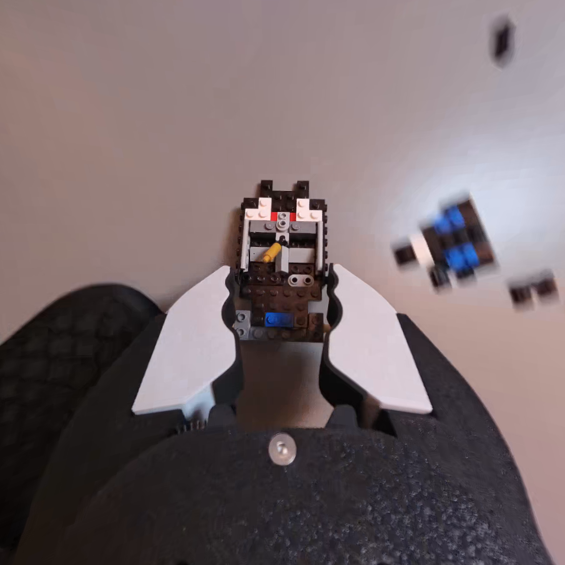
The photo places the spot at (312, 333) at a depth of 0.134 metres.
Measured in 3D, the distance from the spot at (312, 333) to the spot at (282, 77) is 0.171 metres.
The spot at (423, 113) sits 0.157 metres from the camera.
